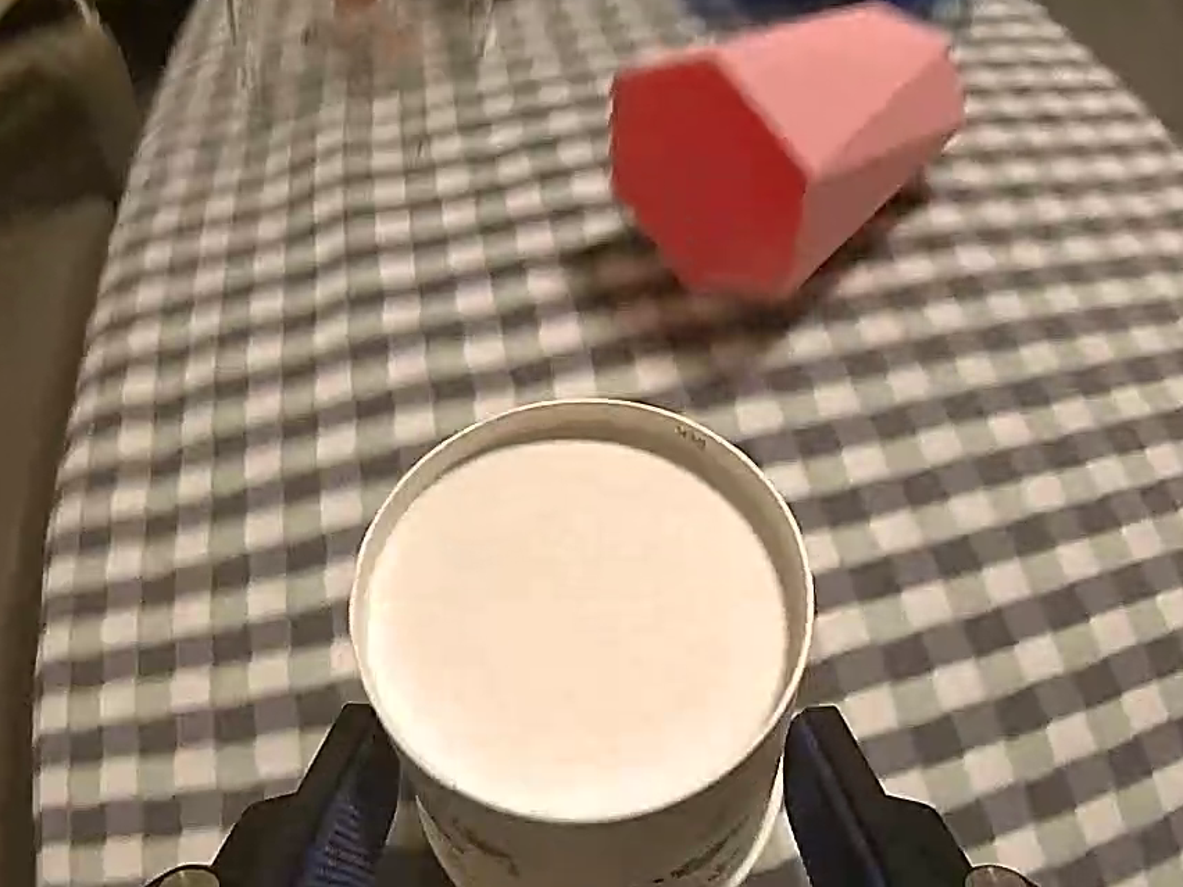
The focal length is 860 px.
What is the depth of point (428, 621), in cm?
10.2
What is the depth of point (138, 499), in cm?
20.1
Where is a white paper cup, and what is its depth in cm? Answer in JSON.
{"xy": [585, 587], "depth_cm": 10.3}
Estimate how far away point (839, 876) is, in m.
0.088
